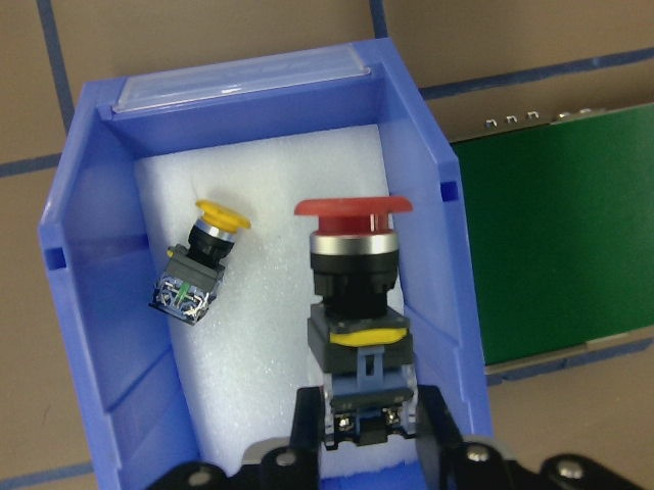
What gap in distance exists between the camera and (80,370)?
9.66 inches

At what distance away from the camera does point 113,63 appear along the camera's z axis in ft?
1.168

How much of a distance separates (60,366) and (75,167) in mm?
193

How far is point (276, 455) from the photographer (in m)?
0.113

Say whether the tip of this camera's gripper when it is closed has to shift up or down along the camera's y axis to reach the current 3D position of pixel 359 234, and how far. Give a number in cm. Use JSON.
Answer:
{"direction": "up", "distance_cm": 6.2}

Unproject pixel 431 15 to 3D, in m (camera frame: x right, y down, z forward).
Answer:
(0.079, -0.181, 0.374)

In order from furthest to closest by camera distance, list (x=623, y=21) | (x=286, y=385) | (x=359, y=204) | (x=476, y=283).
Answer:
(x=623, y=21) > (x=286, y=385) > (x=476, y=283) > (x=359, y=204)

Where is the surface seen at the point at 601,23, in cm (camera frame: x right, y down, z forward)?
(22.2, -18.2, 38.7)

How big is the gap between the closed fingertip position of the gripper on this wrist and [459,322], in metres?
0.105

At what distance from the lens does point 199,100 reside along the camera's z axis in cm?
29.3

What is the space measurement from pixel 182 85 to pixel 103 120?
5.3 cm

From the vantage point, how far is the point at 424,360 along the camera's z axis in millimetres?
310

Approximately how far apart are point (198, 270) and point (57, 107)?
17.0 cm

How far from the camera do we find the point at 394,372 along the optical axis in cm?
16.5

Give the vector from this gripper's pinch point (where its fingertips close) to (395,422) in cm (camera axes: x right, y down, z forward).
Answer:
(1.0, 0.2, 0.0)

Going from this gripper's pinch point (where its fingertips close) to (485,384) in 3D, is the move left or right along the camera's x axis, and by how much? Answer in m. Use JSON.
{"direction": "right", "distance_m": 0.071}

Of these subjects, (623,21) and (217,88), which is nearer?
(217,88)

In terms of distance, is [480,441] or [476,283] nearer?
[480,441]

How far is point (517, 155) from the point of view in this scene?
31.6 centimetres

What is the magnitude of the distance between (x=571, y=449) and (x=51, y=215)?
436 mm

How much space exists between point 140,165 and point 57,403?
0.659 feet

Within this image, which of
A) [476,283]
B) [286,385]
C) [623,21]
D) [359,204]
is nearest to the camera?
[359,204]

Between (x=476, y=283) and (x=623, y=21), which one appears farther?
(x=623, y=21)

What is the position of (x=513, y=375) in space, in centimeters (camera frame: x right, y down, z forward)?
(15.5, 11.2, 40.1)

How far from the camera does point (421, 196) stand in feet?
0.892

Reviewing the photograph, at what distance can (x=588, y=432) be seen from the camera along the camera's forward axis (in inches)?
16.22

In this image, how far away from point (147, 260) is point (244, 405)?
0.412ft
